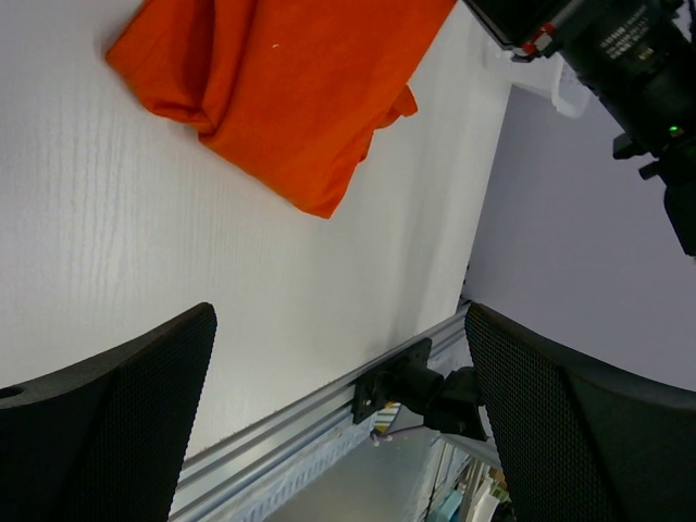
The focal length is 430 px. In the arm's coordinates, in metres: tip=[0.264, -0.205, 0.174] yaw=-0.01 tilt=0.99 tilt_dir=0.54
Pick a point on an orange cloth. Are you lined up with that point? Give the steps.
Orange cloth: pixel (286, 86)
Where the gripper would land if lowered vertically: (111, 221)
Error right in the image ≈ 0.117 m
Error up in the image ≈ 0.068 m
Image right, in the arm's axes = (cos(yaw), sin(yaw)) = (cos(-0.01), sin(-0.01)) = (1.000, -0.010)
Image up, in the arm's axes = (-sin(yaw), cos(yaw)) = (0.010, 1.000)
Move = error right × image right + error up × image up = 0.117 × (1.000, -0.010) + 0.068 × (0.010, 1.000) = (0.118, 0.067) m
New position = tip + move = (0.264, -0.205) + (0.118, 0.067) = (0.382, -0.138) m
Length of the move = √(0.118² + 0.067²) = 0.136 m
Lined up (within 0.02 m)? 0.136 ≥ 0.02, so no
